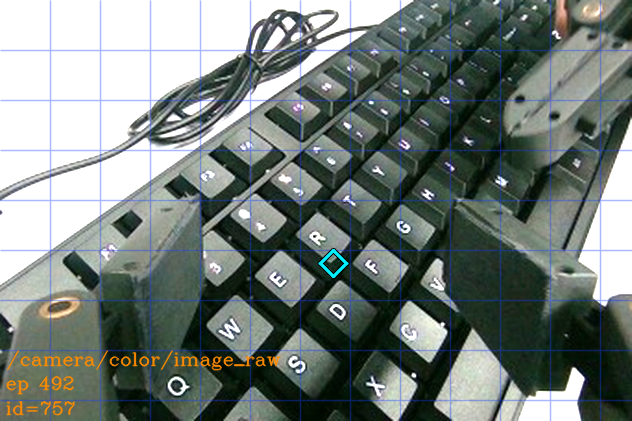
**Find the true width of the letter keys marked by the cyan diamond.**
Something like 1.8 cm.

